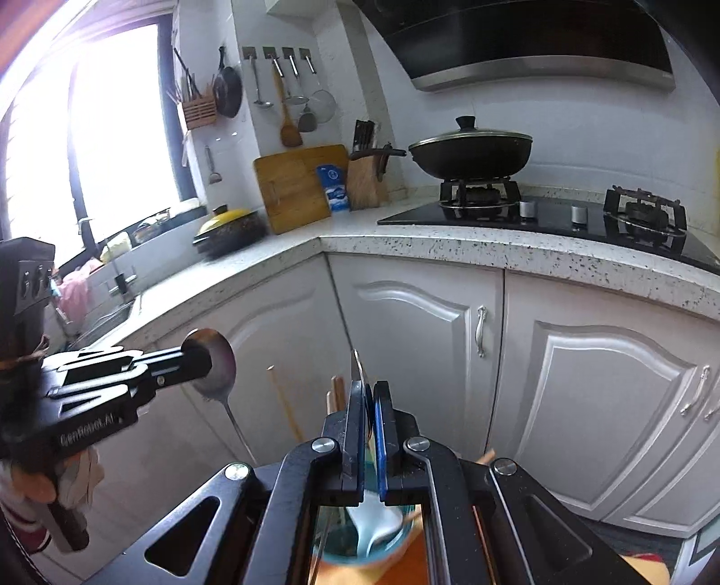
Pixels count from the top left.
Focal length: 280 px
- From the viewpoint of this shot, is the white spoon near [374, 522] under 0.1 meters away? Answer yes or no.
- no
- What's the depth to the spot at pixel [508, 513]?
- 0.047 meters
- Tell me whether the spot at pixel [400, 95] is closer to the camera than the spot at pixel [444, 258]. Answer yes or no.
- no
- What's the camera-distance offset of the spot at pixel [443, 325] beyond the spot at pixel [159, 388]?
- 0.411 meters
- Give me the range from the camera to the spot at pixel [371, 239].
- 0.534 meters
- Give the depth of the spot at pixel [263, 263] relative to the camera.
- 0.566 meters
